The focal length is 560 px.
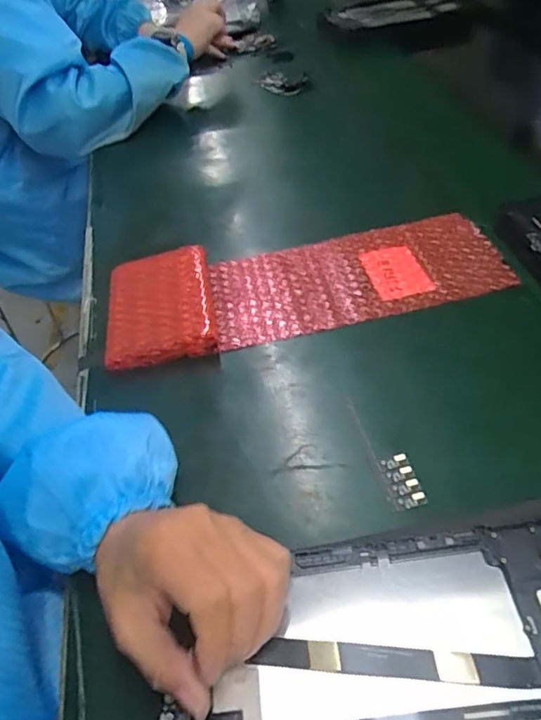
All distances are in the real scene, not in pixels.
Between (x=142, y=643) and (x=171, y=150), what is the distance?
2.524 feet

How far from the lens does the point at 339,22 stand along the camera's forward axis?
1049 millimetres

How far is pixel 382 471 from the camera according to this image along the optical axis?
1.212ft

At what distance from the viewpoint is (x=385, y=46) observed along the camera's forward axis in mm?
1023

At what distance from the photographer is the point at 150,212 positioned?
938 mm

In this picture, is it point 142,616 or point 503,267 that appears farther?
point 503,267

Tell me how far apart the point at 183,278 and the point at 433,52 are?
781 mm

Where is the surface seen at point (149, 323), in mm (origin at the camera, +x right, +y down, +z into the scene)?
(-103, -31, 473)

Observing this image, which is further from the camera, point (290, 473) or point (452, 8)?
point (452, 8)

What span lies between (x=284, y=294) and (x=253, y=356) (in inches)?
2.82

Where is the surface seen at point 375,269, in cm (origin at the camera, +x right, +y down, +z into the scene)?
(9.6, -8.2, 50.6)

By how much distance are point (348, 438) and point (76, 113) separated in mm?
583

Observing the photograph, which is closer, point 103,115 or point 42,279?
point 103,115

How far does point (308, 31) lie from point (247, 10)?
13.8 centimetres

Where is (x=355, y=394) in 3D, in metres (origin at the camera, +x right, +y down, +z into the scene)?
(0.063, 0.025, 0.415)

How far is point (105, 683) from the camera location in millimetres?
306

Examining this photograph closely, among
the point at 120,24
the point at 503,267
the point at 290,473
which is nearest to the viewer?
the point at 290,473

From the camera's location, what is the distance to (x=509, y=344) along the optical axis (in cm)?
42.9

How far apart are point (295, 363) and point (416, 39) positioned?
2.756 feet

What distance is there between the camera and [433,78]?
3.324 feet

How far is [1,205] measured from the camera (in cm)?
89.5

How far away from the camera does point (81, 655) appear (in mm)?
311

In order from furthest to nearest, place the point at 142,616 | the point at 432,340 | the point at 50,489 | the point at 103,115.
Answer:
the point at 103,115 → the point at 432,340 → the point at 50,489 → the point at 142,616
